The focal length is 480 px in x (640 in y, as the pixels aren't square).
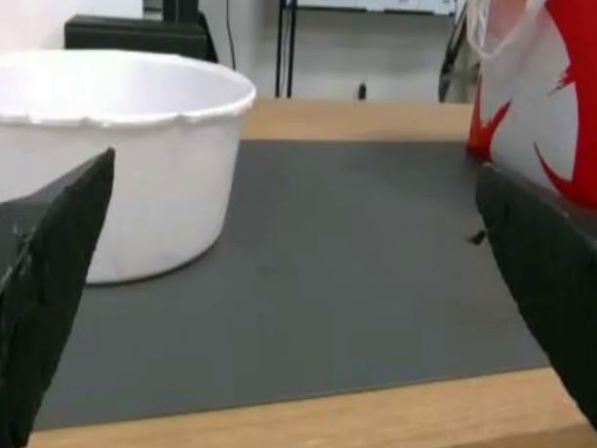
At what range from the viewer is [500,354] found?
0.308 meters

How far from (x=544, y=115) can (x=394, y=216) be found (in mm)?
190

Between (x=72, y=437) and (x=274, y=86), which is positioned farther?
(x=274, y=86)

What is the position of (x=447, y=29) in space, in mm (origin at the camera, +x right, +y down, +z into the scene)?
(1037, -1027, 3355)

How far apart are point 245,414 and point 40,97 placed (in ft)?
1.004

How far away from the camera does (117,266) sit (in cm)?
30.7

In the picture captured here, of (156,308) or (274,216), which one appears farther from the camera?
(274,216)

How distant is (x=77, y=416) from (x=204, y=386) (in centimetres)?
6.5

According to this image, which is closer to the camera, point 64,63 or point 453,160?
point 64,63

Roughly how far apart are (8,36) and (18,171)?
0.556 meters

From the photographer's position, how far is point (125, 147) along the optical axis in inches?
10.80

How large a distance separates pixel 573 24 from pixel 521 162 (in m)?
0.144

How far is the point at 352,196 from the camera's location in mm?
492

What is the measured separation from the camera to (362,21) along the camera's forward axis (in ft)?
10.330

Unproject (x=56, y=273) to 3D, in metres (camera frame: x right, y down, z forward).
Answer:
(-0.050, 0.008, 0.093)

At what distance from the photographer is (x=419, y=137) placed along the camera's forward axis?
0.707 meters

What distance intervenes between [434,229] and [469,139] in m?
0.271

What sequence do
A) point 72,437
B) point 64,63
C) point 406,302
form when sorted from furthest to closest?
point 64,63, point 406,302, point 72,437

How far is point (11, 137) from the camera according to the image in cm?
26.2

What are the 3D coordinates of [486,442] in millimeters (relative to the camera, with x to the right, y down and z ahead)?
(96, 84, 259)

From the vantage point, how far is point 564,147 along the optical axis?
49.6 centimetres

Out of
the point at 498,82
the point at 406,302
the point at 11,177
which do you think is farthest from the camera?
the point at 498,82

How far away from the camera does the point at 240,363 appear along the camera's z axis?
0.899ft
